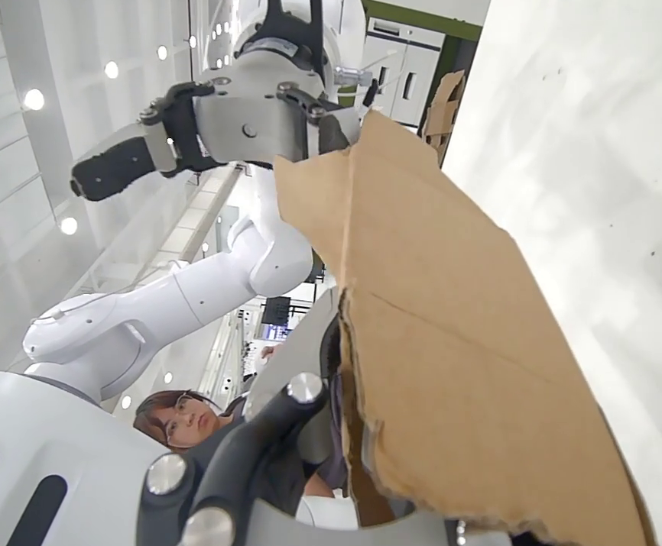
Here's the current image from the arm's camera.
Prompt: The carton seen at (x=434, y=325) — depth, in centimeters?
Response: Estimated at 7.7cm.

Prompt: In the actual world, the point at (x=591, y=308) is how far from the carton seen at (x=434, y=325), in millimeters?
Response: I'd say 236mm.

